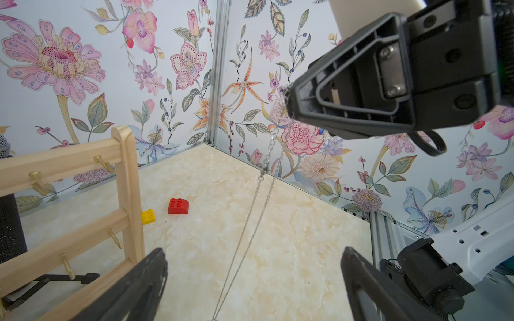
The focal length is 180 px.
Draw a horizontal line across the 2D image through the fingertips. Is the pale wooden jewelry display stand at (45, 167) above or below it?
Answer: above
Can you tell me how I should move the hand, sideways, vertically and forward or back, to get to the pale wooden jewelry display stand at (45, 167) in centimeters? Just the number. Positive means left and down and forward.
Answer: 16.6, -1.6, 6.1
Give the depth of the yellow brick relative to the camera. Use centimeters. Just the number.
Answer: 42.5
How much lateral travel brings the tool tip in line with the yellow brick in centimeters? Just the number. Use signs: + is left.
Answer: 24.9
